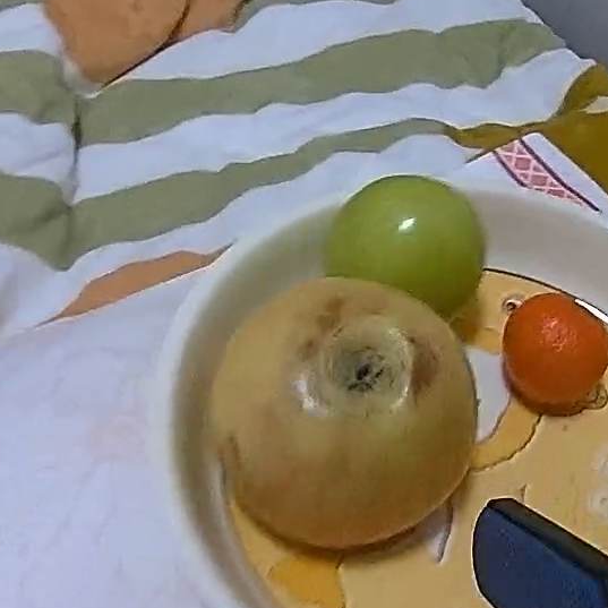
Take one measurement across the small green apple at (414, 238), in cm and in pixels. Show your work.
Actual span ≈ 5.0 cm
Edges: (338, 211), (484, 264)
Apparent span = √((484 − 338)² + (264 − 211)²) = 155 px
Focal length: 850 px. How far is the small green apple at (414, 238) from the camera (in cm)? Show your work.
Depth = focal length × actual span / apparent span = 850 × 5.0 / 155 = 27.4 cm
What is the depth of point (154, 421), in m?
0.227
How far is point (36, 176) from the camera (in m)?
0.605
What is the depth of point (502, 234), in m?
0.294
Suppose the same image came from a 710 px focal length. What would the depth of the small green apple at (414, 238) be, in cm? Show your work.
Depth = focal length × actual span / apparent span = 710 × 5.0 / 155 = 22.9 cm
